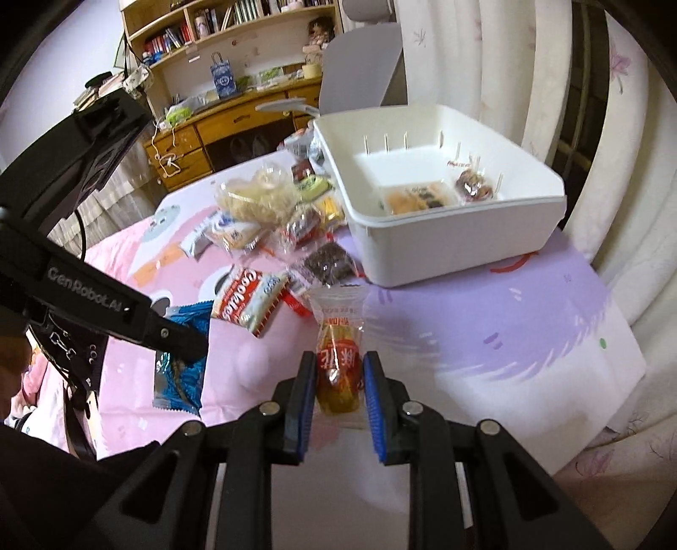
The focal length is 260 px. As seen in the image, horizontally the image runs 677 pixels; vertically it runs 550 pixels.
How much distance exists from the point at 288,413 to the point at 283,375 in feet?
0.435

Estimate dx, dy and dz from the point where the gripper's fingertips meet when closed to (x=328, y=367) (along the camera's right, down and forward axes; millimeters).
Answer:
(-6, -1, -11)

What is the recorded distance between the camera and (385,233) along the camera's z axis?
0.159 metres

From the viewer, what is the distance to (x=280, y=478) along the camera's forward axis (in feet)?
0.503

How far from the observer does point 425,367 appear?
19.1cm

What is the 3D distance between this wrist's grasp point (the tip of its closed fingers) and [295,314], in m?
0.118

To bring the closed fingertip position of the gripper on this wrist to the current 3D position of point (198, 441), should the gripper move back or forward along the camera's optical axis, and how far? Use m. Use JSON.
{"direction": "back", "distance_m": 0.069}

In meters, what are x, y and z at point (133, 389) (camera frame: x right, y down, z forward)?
(-0.233, 0.110, 0.208)

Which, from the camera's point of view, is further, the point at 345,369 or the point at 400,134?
the point at 400,134

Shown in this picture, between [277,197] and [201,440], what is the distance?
0.852 feet

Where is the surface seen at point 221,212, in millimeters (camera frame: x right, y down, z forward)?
(-144, -96, 282)

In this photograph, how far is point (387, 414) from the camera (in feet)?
0.255

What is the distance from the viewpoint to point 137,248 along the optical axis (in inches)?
14.72

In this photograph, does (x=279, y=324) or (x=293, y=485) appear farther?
(x=279, y=324)

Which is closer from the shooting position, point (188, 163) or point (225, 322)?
point (225, 322)

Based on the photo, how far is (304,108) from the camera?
92.3 cm

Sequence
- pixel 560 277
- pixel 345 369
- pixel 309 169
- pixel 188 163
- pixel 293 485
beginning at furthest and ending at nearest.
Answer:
pixel 188 163, pixel 309 169, pixel 560 277, pixel 293 485, pixel 345 369

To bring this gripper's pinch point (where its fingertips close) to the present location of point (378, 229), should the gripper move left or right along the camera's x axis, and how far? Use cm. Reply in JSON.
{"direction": "right", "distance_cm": 2.2}

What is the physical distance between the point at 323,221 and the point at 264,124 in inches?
45.25

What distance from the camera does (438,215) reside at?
0.152 meters

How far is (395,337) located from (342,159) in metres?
0.328

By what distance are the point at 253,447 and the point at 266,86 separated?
1.620 meters

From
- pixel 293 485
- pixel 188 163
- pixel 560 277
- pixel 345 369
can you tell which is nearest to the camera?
pixel 345 369

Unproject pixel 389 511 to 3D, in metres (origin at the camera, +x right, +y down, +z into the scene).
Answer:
(0.034, 0.152, 0.130)

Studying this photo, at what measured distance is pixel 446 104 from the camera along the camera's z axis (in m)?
0.471

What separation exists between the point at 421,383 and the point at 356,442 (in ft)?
0.215

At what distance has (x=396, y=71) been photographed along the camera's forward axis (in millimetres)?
543
